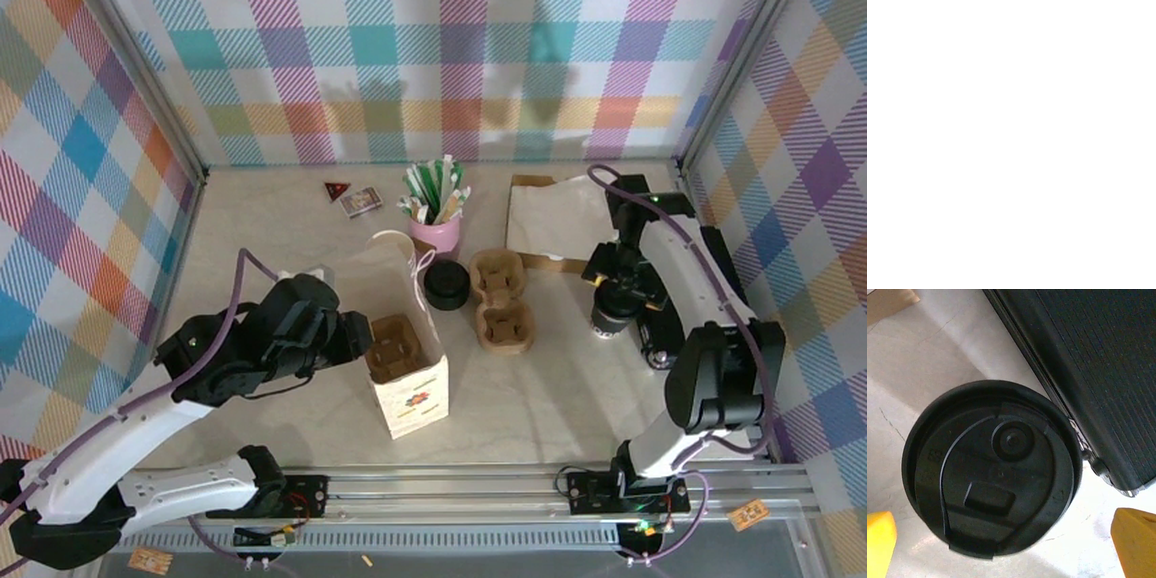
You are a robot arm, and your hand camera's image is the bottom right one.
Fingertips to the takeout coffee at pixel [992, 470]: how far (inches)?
Around 1 in, I'd say.

